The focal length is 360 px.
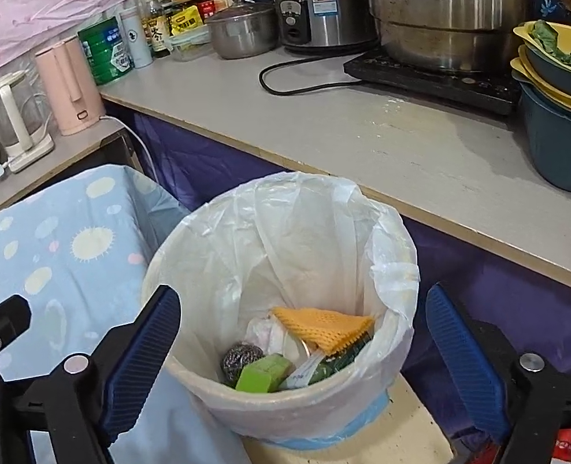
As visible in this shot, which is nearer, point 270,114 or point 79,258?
point 79,258

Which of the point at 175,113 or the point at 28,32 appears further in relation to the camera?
the point at 28,32

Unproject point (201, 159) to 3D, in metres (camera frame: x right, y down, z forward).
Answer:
(-0.185, -0.158, 0.764)

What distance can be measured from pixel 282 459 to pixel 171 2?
1.238 m

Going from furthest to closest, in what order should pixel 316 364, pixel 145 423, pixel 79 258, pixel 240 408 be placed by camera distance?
pixel 79 258, pixel 316 364, pixel 145 423, pixel 240 408

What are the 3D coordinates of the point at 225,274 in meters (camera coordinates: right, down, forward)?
(-0.072, 0.051, 0.428)

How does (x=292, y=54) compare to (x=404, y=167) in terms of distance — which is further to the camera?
(x=292, y=54)

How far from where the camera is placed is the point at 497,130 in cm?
39.6

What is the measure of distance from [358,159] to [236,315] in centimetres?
24.6

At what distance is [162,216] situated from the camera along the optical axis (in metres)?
0.631

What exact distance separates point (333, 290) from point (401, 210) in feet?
0.539

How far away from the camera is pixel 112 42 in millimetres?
837

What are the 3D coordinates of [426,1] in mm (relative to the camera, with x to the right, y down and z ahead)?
(180, -292, 363)

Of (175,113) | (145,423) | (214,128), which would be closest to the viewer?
(145,423)

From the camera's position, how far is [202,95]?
63.4cm

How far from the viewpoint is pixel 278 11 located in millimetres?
670

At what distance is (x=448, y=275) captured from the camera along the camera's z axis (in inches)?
18.98

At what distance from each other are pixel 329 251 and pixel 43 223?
1.378 feet

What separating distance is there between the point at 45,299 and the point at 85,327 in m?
0.085

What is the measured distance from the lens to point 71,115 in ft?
2.532

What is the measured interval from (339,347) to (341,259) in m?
0.105

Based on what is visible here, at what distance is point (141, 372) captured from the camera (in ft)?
0.272

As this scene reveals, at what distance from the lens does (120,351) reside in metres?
0.079
